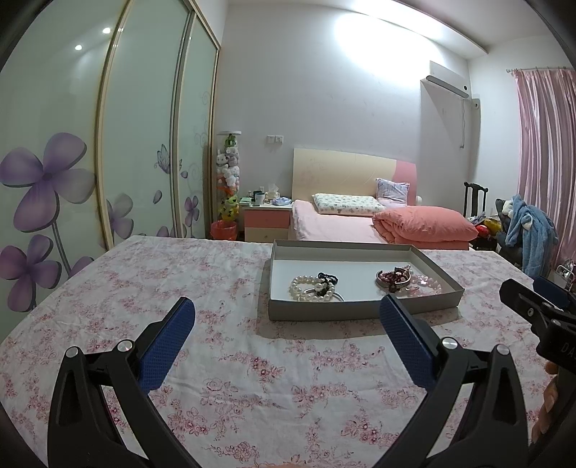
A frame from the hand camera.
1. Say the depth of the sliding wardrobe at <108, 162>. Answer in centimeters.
72.2 centimeters.
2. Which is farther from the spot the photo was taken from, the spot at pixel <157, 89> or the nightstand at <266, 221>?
The nightstand at <266, 221>.
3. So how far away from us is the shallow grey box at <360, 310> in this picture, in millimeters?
271 millimeters.
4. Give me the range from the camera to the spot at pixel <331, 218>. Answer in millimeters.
1819 millimeters.
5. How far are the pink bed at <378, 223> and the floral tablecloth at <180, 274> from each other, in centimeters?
154.2 centimeters.
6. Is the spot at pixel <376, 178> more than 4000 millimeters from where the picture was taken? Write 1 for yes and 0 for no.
0
